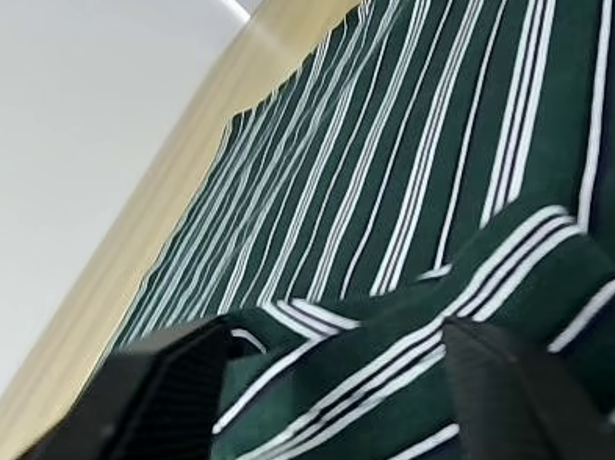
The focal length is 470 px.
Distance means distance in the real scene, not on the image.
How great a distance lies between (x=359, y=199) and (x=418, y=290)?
7.9cm

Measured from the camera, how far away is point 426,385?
11.8cm

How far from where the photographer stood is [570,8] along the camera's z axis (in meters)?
0.164

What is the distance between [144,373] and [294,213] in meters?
0.187

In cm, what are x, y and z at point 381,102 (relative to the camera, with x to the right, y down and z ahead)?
(3.8, -6.5, 24.7)

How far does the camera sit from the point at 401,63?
0.827ft

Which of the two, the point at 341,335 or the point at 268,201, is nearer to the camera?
the point at 341,335

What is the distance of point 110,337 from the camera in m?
0.417

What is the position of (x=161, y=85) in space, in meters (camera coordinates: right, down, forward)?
(-0.241, -0.239, 0.826)

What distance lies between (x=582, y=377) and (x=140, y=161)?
769mm

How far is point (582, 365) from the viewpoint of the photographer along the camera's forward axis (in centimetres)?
8.6

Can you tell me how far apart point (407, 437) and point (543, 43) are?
0.137 meters

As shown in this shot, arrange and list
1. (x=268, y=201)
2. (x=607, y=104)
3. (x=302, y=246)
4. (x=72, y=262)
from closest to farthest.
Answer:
1. (x=607, y=104)
2. (x=302, y=246)
3. (x=268, y=201)
4. (x=72, y=262)

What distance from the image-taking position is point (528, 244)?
11.3 centimetres

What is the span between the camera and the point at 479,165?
0.157m

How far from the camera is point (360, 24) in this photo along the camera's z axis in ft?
1.144

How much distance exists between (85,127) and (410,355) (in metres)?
0.739

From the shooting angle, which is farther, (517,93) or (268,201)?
(268,201)

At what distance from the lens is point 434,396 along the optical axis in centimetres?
11.5

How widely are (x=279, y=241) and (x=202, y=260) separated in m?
0.111

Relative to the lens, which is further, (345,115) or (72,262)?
(72,262)

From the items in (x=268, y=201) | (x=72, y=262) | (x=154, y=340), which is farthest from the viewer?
(x=72, y=262)

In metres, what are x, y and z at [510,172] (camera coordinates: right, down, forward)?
(0.061, -0.017, 0.142)
